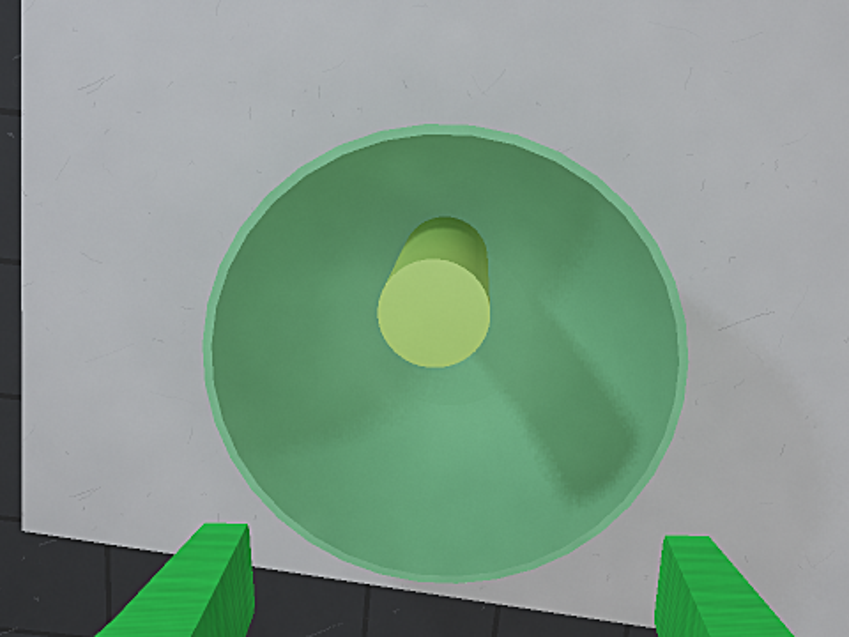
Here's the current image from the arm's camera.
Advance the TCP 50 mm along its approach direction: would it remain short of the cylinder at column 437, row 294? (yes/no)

yes

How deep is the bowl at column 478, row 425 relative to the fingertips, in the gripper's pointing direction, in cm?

17.8 cm

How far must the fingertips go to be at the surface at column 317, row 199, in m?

0.164 m

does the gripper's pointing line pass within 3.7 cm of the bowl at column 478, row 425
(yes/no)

no

